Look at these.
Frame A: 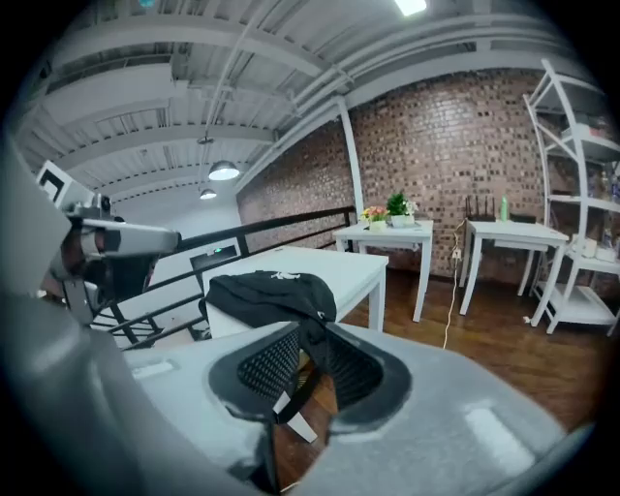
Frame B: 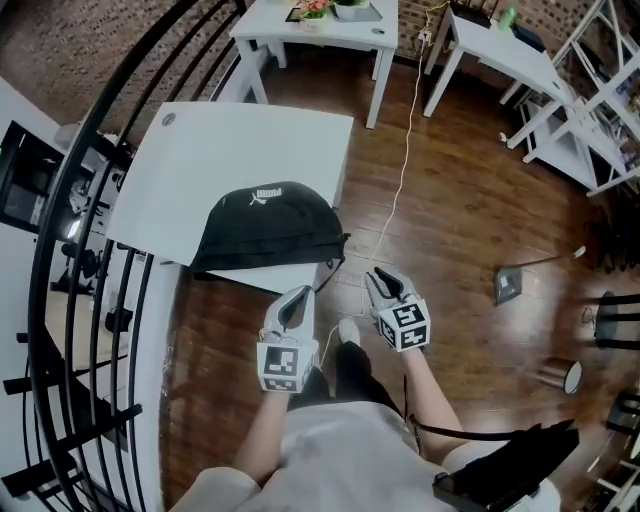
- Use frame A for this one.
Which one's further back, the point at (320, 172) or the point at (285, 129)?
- The point at (285, 129).
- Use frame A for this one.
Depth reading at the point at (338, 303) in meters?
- 0.35 m.
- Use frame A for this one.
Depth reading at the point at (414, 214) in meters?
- 1.47 m.
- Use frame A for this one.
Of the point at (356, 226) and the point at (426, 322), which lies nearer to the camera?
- The point at (426, 322).
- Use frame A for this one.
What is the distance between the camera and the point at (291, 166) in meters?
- 2.75 m.
